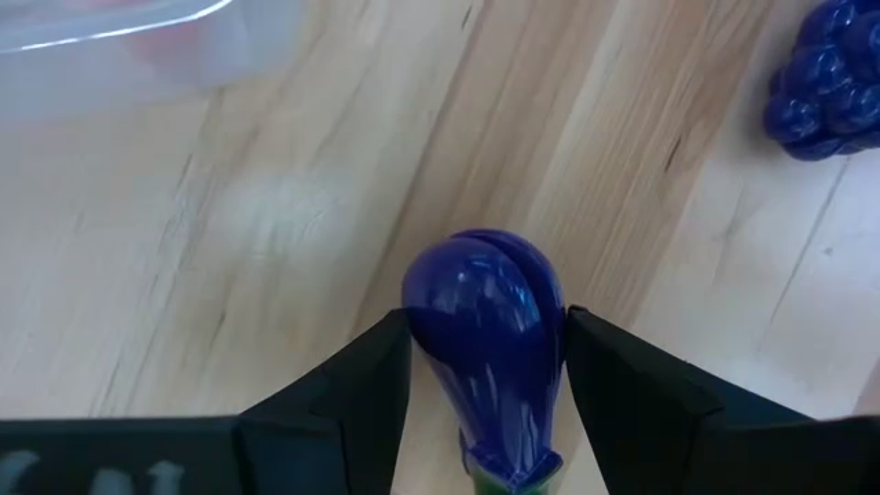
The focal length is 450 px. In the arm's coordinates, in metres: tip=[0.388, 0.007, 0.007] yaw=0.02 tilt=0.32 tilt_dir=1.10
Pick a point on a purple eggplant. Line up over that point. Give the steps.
Purple eggplant: pixel (488, 345)
Spot straight below the gripper: (485, 329)
Error right in the picture ~ -0.003 m
Error up in the picture ~ 0.000 m
Picture right, in the arm's axes = (cos(yaw), sin(yaw)) = (cos(0.02), sin(0.02)) = (1.000, 0.020)
Picture up, in the arm's axes = (-sin(yaw), cos(yaw)) = (-0.020, 1.000)
Move = error right * picture right + error up * picture up = -0.003 * (1.000, 0.020) + 0.000 * (-0.020, 1.000) = (-0.003, 0.000) m
Target = tip + move = (0.388, 0.007) + (-0.003, 0.000) = (0.385, 0.007) m
Length of the move = sqrt((-0.003)**2 + 0.000**2) = 0.003 m
Already lined up (within 0.02 m)? 0.003 < 0.02, so yes
